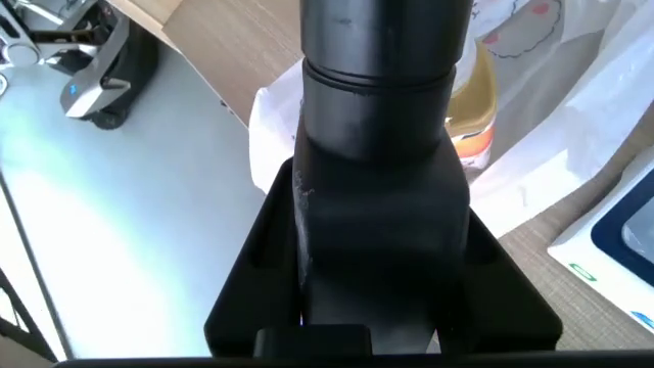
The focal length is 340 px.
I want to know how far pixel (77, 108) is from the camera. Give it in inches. About 60.4 inches from the camera.
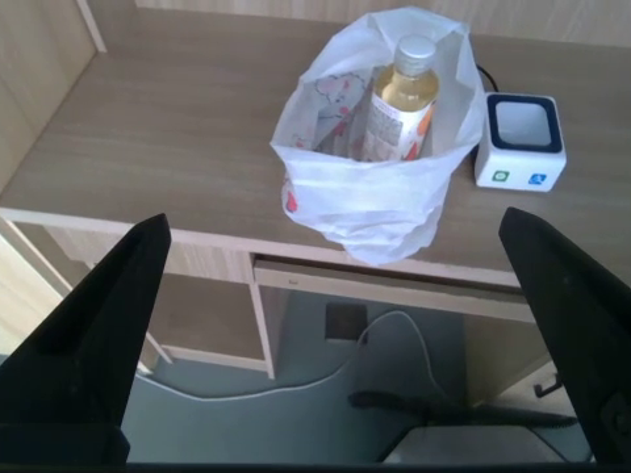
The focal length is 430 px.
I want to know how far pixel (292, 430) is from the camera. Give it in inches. About 41.6 inches from the camera.
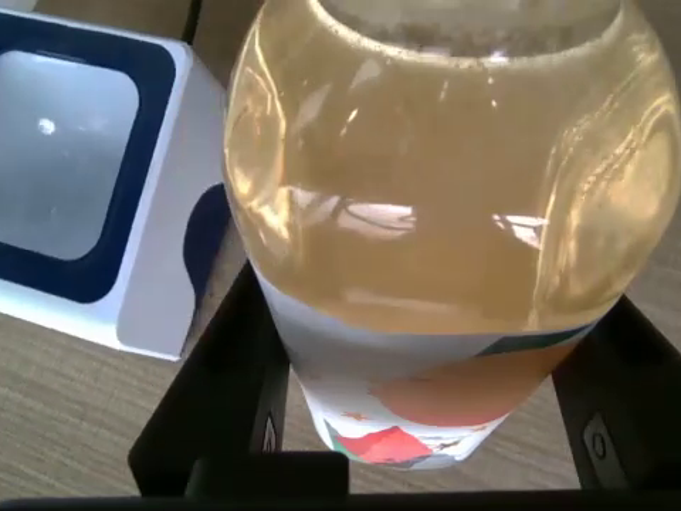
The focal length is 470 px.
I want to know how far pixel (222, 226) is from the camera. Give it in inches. About 7.7 inches from the camera.
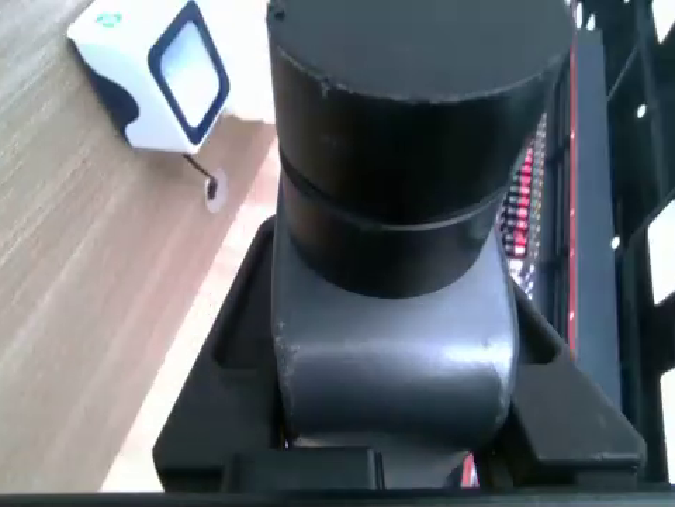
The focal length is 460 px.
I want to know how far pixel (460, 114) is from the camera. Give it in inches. About 1.9 inches from the camera.
